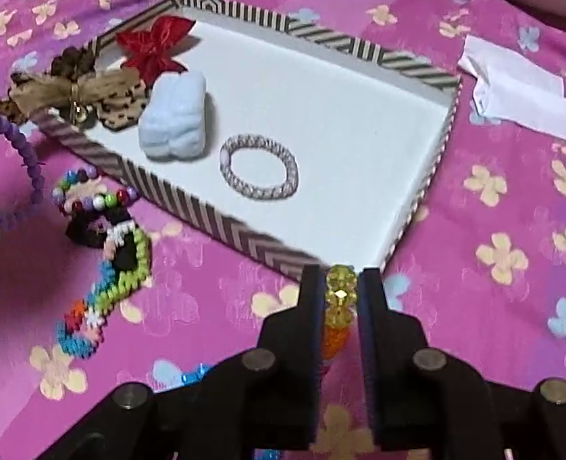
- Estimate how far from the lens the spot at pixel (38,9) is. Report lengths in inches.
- 17.5 inches
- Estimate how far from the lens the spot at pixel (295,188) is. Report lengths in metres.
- 0.293 metres
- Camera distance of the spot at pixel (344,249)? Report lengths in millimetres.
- 270 millimetres
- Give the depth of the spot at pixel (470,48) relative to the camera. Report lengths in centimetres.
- 40.2 centimetres
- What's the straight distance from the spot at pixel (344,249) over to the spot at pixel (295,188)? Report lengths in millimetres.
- 57 millimetres
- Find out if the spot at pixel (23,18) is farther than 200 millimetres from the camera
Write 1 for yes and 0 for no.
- 1
